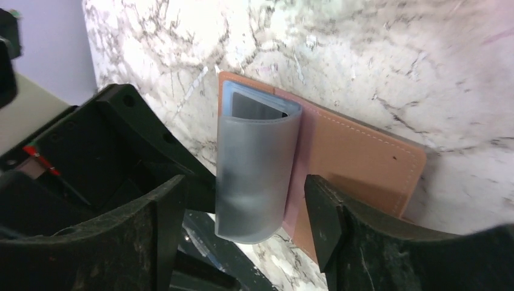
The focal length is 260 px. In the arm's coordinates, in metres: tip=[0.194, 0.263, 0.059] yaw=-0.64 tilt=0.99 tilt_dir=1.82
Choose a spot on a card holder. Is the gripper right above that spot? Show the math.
Card holder: pixel (272, 130)
Where the gripper would land: (263, 173)
Error right in the picture ≈ 0.005 m
Error up in the picture ≈ 0.026 m
Picture right, in the arm's axes = (cos(yaw), sin(yaw)) = (cos(-0.64), sin(-0.64)) = (0.802, -0.597)
Picture up, in the arm's axes = (-sin(yaw), cos(yaw)) = (0.597, 0.802)
Move = error right × picture right + error up × picture up = 0.005 × (0.802, -0.597) + 0.026 × (0.597, 0.802) = (0.020, 0.018) m
Goal = tip + move = (0.194, 0.263) + (0.020, 0.018) = (0.214, 0.281) m
Length of the move = √(0.020² + 0.018²) = 0.027 m
Lined up (within 0.02 m)? 0.027 ≥ 0.02, so no
